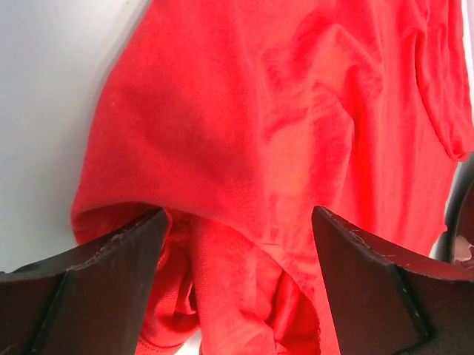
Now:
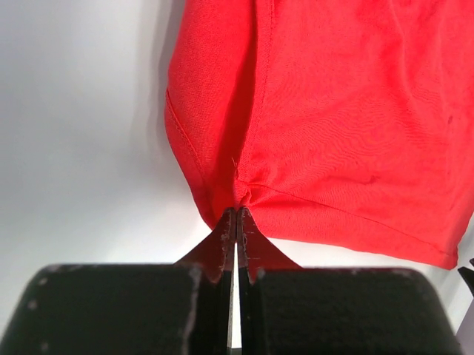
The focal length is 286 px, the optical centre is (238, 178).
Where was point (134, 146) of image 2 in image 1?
out of view
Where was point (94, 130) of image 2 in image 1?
out of view
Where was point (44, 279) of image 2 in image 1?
on the gripper
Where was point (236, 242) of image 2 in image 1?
on the gripper
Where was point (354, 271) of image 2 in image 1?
on the gripper
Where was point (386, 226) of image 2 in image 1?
out of view
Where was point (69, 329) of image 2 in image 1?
on the gripper
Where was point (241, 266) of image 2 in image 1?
on the gripper
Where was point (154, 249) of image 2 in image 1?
out of view
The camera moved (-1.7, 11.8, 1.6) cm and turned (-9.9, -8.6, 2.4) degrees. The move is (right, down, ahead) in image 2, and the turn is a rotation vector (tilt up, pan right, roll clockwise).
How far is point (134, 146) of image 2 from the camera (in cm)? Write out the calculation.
Same point in image 1: out of view, so can't triangulate
Depth ≈ 15.1 cm
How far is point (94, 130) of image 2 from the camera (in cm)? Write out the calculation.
Same point in image 1: out of view, so can't triangulate
Depth ≈ 13.9 cm
